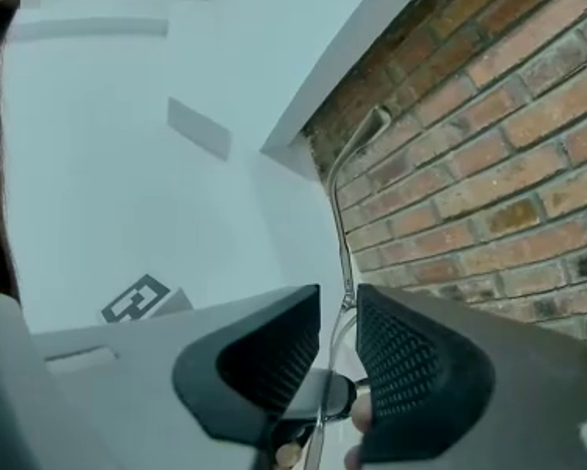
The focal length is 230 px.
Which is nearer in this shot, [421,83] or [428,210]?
[421,83]

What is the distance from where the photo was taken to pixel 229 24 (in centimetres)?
58.0

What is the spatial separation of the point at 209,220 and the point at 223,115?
319 mm

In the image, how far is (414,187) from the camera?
1.375 ft

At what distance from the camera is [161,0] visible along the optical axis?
0.663 m

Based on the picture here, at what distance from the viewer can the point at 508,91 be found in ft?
0.699

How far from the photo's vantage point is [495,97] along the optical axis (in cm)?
23.3

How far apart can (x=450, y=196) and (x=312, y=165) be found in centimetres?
42.5

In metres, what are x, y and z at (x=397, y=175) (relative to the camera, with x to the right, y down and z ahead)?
(0.217, -0.120, 0.447)

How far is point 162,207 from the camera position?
61.6 cm

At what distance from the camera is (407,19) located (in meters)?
0.291

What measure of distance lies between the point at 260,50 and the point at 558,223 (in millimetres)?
707

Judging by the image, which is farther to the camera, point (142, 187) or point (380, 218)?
point (142, 187)

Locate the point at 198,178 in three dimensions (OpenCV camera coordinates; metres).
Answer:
(-0.270, -0.149, 0.642)

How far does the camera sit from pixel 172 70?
0.665 metres

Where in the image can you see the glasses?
(343, 246)

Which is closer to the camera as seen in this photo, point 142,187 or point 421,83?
point 421,83

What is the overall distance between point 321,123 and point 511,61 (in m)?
0.489
